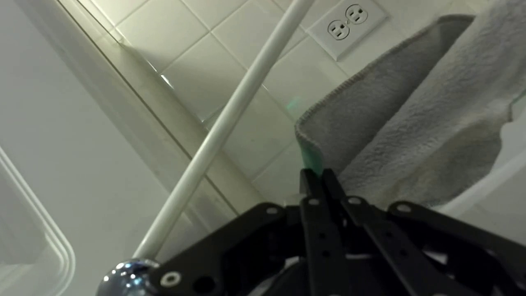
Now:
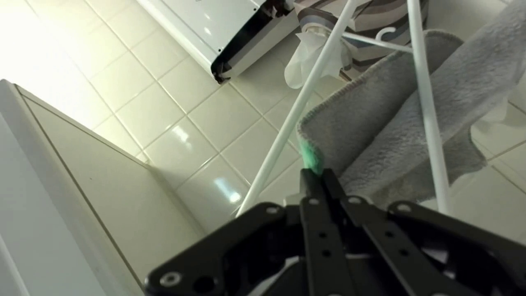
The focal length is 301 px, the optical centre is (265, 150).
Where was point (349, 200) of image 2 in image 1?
on the gripper
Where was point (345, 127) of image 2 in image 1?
moved
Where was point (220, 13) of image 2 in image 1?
out of view
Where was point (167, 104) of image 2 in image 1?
out of view
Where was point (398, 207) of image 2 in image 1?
on the gripper
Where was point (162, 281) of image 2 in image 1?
on the gripper
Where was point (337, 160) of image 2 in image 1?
moved
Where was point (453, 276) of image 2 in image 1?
on the gripper
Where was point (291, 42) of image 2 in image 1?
out of view
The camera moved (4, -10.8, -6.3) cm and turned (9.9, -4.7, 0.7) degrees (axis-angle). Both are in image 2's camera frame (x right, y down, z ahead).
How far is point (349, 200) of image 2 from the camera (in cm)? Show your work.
Match in image 1: it moves with the camera, so can't triangulate
Depth by eye ≈ 12.8 cm
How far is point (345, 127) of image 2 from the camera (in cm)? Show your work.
Match in image 1: it moved, so can't triangulate
Depth by eye ≈ 17.8 cm
